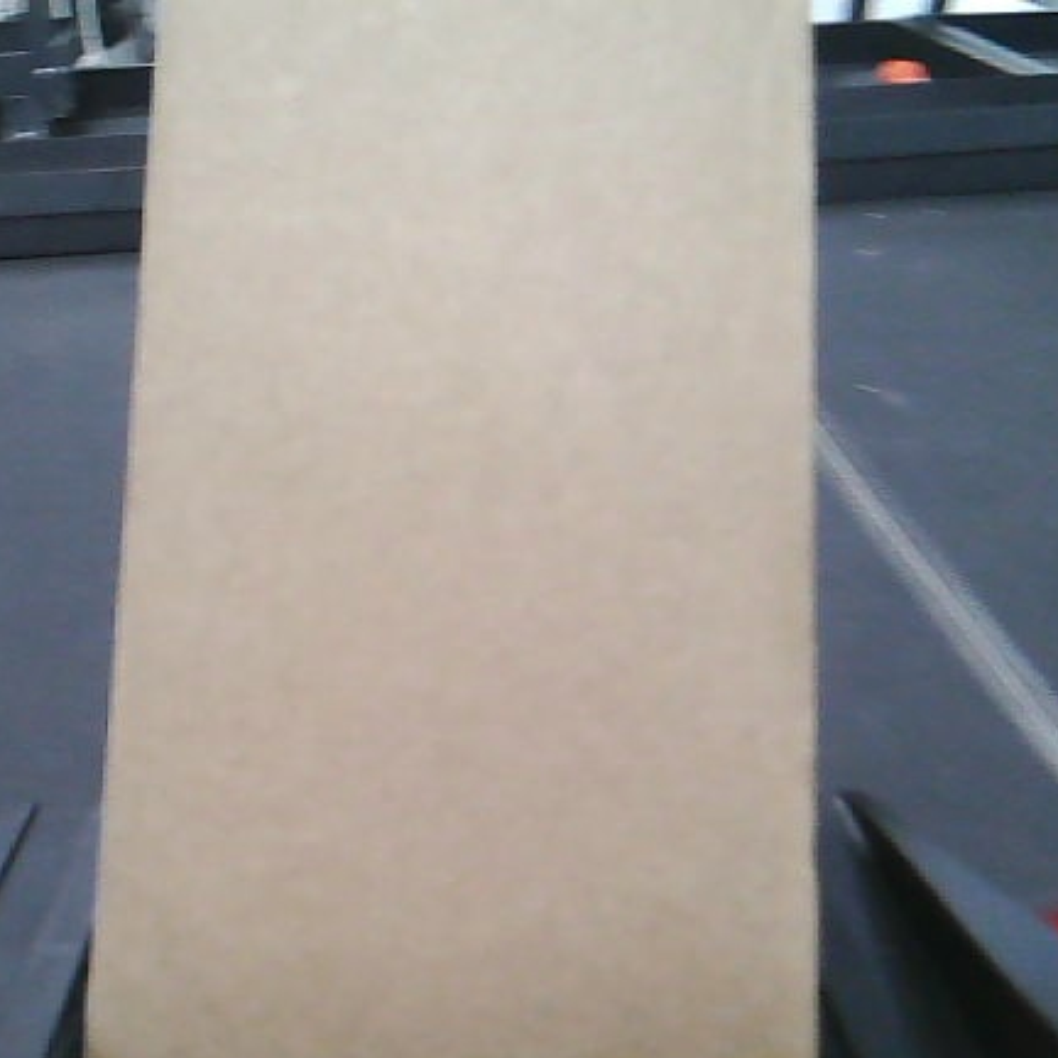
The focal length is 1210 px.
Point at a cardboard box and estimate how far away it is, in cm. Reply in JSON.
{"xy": [471, 591], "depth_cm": 8.5}
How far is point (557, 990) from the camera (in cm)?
8.5
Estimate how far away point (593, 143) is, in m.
0.086
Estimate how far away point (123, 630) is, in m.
0.088
